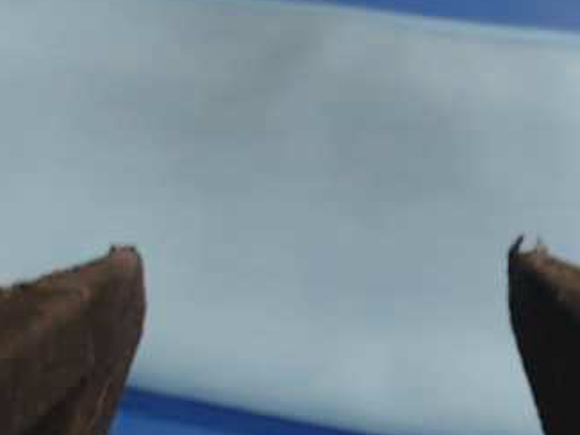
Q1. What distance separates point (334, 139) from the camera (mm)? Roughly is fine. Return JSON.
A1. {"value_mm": 341}

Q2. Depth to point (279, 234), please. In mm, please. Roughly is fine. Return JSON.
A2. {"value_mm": 325}

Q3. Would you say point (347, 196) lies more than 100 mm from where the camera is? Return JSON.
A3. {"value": true}

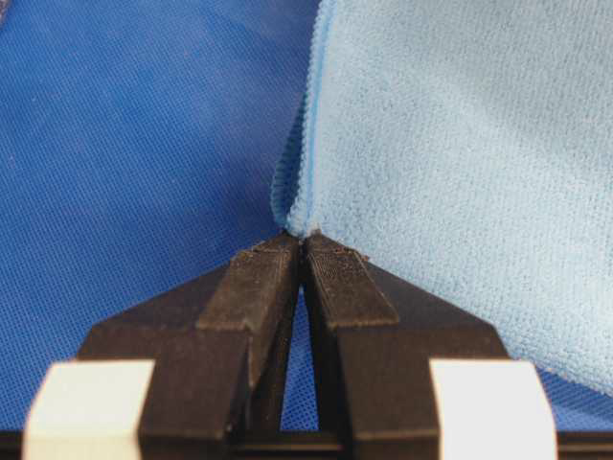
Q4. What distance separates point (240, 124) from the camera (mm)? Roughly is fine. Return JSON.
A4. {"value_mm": 173}

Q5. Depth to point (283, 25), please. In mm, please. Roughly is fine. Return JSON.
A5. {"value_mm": 182}

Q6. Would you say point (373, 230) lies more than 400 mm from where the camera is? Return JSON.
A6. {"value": false}

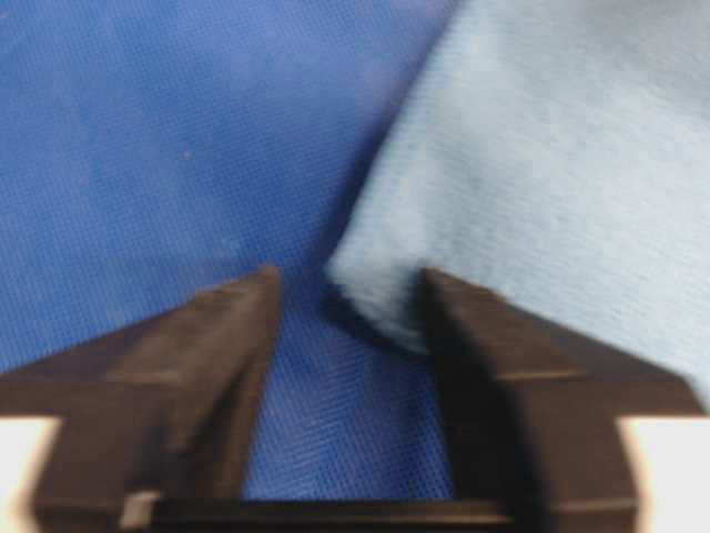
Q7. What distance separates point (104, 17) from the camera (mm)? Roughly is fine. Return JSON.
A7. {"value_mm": 149}

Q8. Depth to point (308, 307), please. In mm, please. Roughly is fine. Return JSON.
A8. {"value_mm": 137}

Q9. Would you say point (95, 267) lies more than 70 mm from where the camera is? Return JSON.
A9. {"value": true}

